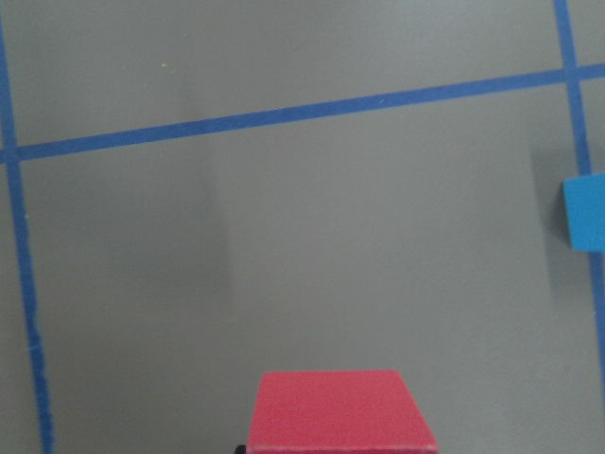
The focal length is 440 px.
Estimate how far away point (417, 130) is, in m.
0.307
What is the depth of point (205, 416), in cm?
30.8
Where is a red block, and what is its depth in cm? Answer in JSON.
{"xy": [345, 411], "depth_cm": 13.7}
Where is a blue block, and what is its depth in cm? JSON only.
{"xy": [584, 191], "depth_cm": 29.0}
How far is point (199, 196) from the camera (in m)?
0.307
